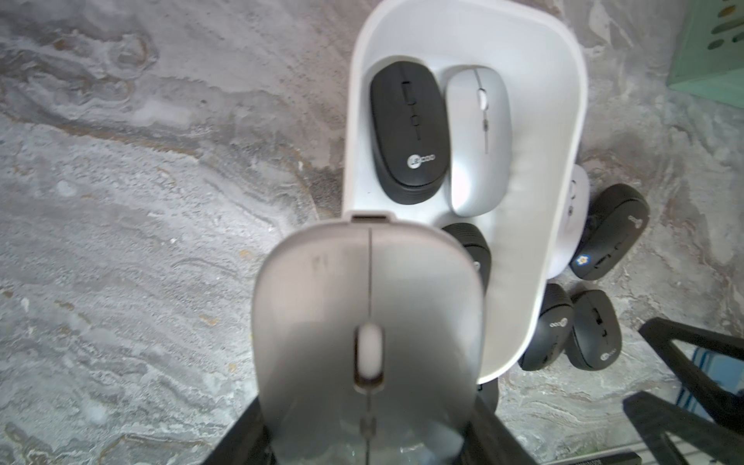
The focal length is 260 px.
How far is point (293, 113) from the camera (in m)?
0.20
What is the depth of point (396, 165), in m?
0.19
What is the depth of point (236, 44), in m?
0.18
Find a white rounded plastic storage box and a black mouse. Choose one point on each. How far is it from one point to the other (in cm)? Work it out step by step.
White rounded plastic storage box: at (448, 34), depth ~ 17.6 cm
Black mouse: at (409, 110), depth ~ 18.9 cm
Difference in the image plane ~ 4.9 cm
Depth difference = 18.9 - 17.6 = 1.3 cm
Straight-line distance = sqrt(difference in the image plane**2 + depth difference**2) = sqrt(4.9**2 + 1.3**2) = 5.1 cm
